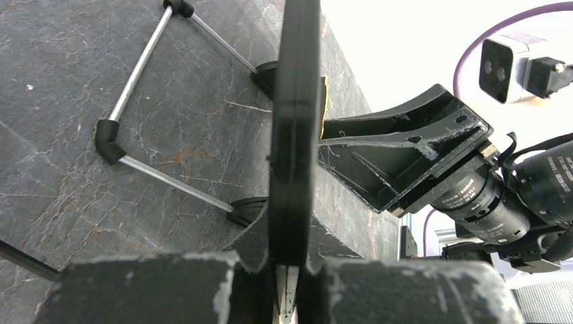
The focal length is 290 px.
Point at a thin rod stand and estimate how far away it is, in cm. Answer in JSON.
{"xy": [126, 160], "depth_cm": 17.5}
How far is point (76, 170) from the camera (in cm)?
15.2
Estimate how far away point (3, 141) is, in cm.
13.2
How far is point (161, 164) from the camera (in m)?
0.19
